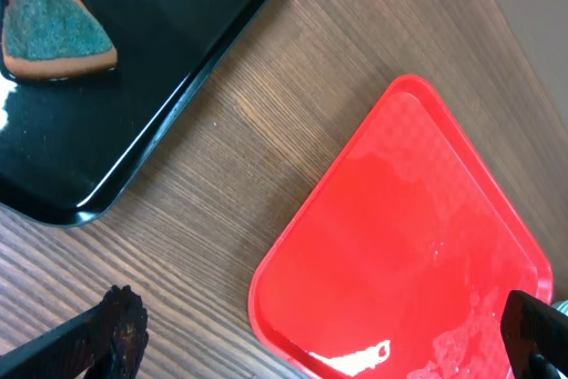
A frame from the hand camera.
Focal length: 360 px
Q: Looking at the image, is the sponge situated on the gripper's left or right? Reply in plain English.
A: The sponge? left.
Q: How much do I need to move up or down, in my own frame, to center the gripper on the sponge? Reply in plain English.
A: Target offset 6.1 cm up.
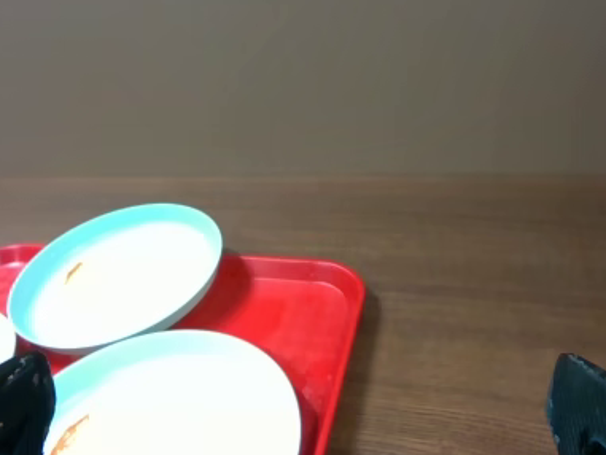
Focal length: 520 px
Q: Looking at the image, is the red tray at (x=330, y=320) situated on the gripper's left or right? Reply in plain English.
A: The red tray at (x=330, y=320)? right.
